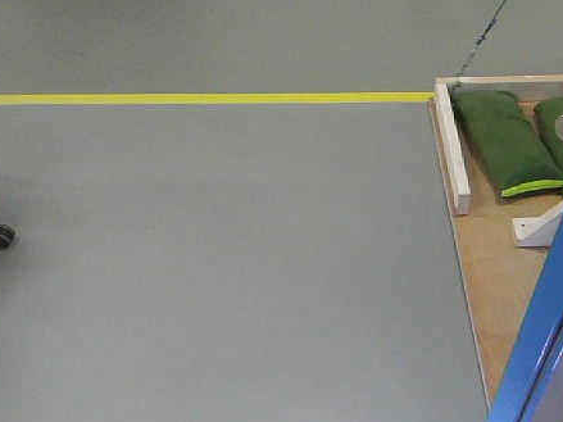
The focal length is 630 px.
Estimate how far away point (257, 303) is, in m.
1.591
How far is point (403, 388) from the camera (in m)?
1.434
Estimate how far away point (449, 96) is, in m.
2.020
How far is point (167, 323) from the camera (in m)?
1.551
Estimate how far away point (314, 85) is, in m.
2.182
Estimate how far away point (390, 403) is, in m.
1.418
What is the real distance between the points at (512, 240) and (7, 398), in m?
1.286
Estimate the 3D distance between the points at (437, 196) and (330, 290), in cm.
44.8
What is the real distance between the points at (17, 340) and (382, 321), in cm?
89.7
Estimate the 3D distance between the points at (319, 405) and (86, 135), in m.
1.290
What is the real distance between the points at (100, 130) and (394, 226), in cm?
107.0
